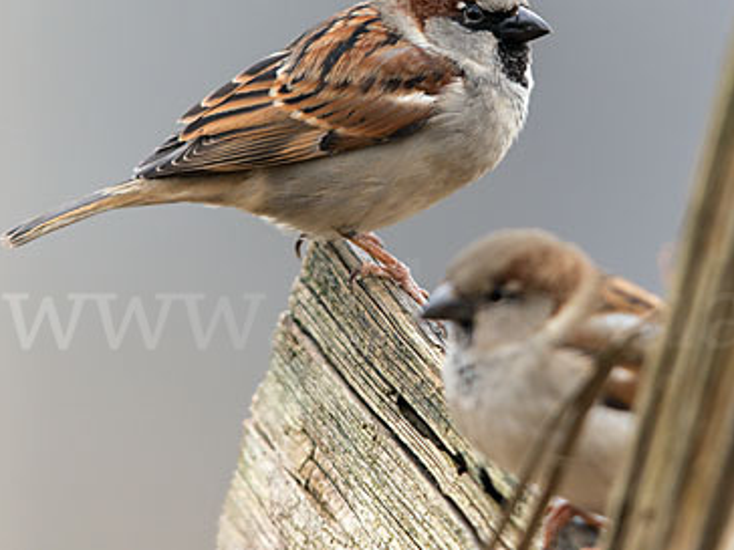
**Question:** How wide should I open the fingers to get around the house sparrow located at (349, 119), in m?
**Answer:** 0.072 meters

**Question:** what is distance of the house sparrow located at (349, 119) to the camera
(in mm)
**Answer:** 489 millimeters

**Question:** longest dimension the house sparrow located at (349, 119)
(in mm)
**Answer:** 145 millimeters

